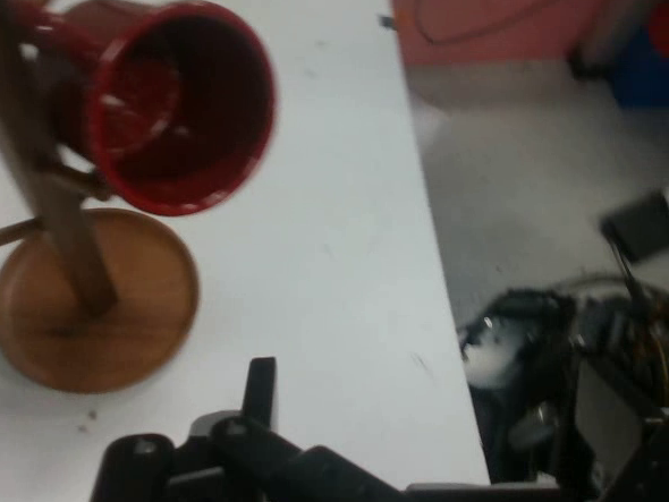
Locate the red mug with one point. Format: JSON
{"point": [176, 109]}
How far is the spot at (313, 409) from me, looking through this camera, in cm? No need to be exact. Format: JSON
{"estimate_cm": 51}
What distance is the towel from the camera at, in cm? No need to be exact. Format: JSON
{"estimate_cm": null}
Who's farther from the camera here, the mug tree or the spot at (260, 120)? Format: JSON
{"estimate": "mug tree"}
